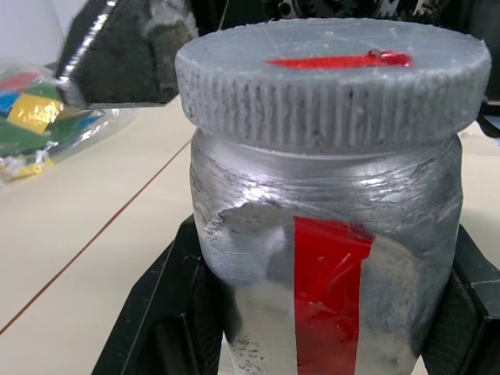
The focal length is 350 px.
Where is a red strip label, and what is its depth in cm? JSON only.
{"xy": [332, 249], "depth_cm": 5.4}
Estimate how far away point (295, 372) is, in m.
0.07
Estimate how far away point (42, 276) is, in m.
0.24
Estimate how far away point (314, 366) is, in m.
0.07
